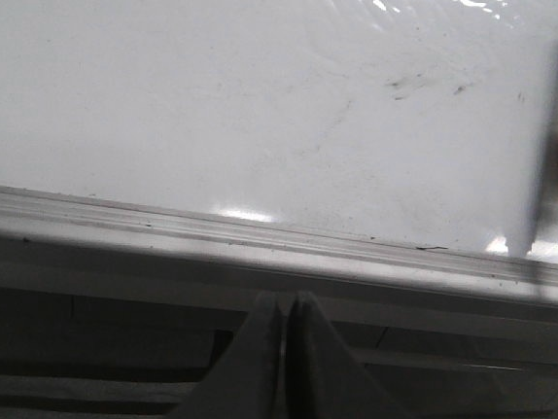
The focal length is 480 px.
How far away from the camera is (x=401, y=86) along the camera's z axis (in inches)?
8.40

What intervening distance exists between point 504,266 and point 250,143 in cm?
13.0

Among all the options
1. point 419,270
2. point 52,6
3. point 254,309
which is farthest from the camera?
point 419,270

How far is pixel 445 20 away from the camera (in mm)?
217

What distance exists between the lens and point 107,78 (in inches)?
7.36

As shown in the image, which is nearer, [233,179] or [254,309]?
[254,309]

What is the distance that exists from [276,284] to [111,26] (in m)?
0.121

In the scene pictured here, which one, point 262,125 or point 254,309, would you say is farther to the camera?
point 262,125

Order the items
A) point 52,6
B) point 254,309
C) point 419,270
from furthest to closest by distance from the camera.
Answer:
point 419,270 > point 52,6 > point 254,309

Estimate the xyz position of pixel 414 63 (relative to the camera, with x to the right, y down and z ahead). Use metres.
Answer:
(0.061, -0.066, 0.215)

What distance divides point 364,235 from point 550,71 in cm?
12.3

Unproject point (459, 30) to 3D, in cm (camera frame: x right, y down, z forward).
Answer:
(8.3, -8.3, 21.9)

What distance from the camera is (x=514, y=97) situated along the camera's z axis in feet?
0.739

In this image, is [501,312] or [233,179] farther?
[501,312]

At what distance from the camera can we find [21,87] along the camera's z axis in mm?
181

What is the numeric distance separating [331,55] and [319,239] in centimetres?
8.0

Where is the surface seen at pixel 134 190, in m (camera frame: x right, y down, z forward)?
(-0.057, -0.008, 0.190)

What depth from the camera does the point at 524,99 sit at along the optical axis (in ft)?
0.743

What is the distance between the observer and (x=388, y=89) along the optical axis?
212mm

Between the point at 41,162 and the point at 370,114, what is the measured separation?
13.5cm

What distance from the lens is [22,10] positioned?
0.179 metres

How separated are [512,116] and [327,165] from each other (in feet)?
0.312

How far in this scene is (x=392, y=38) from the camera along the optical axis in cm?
21.2
